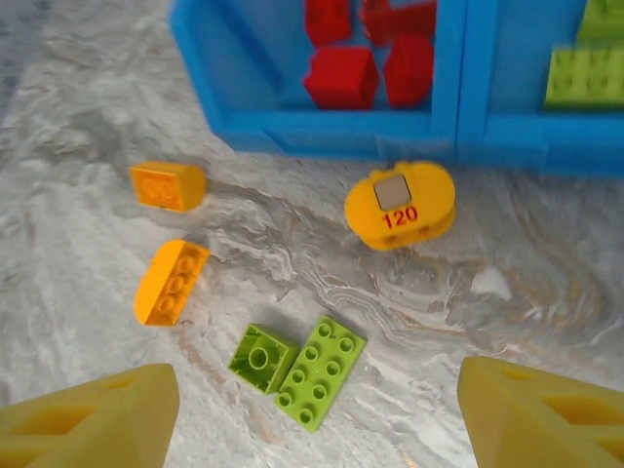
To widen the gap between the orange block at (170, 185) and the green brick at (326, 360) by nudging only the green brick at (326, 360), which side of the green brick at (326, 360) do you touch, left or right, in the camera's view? Left.
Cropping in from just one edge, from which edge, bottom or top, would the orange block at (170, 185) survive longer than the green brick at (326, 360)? Bottom.
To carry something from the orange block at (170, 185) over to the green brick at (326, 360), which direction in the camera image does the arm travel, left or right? Right.
